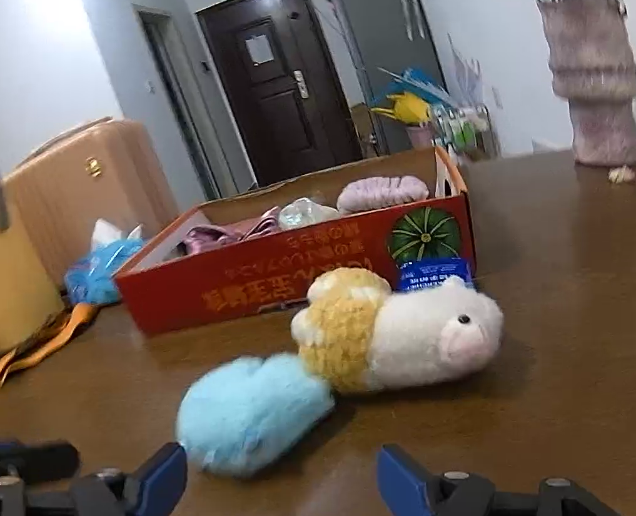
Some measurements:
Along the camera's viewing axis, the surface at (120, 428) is 30 centimetres out.
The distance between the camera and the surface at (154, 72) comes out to 328 centimetres.
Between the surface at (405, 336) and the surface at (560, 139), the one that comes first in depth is the surface at (405, 336).
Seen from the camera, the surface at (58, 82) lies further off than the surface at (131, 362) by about 219 centimetres.
